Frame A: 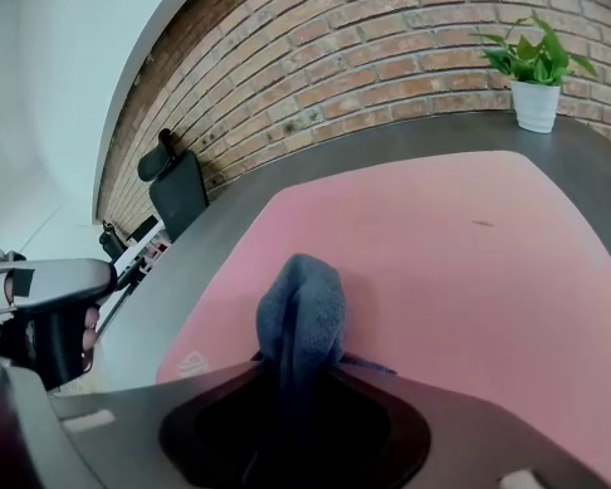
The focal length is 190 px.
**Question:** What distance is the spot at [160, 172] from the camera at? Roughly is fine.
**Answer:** 790 mm.

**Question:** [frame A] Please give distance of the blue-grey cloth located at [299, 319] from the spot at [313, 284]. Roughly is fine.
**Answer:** 23 mm.

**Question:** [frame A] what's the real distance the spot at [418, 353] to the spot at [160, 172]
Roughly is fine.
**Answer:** 1136 mm.

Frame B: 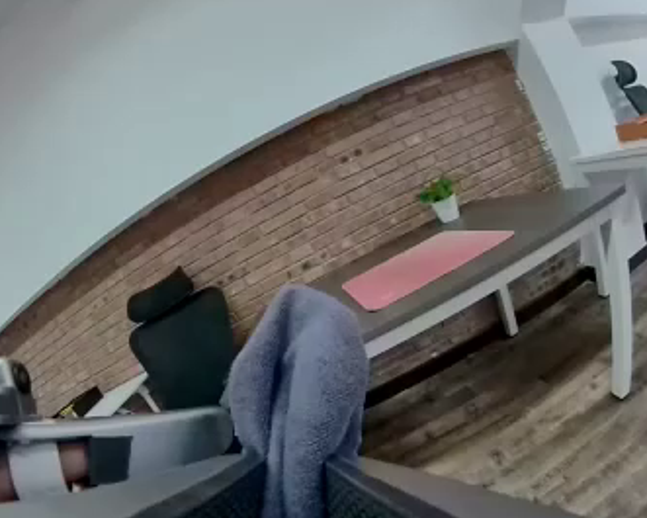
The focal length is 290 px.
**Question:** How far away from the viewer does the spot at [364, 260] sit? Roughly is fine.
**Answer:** 1263 mm.

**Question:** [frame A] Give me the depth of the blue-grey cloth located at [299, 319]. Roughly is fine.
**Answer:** 99 mm.

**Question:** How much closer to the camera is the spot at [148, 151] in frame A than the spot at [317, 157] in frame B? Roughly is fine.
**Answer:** 466 mm.

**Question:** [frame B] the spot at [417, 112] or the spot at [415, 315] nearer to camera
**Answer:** The spot at [415, 315].

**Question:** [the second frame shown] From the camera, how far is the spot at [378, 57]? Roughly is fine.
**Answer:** 1211 mm.

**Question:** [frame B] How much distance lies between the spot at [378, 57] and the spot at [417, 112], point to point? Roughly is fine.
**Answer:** 315 mm.

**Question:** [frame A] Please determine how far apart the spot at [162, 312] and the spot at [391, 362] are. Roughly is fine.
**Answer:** 340 mm.

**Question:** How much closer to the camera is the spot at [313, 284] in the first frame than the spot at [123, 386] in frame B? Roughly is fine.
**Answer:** 1120 mm.

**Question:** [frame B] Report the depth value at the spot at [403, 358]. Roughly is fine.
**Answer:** 1449 mm.

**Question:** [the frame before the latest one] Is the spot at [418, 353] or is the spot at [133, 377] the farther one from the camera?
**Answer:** The spot at [133, 377].

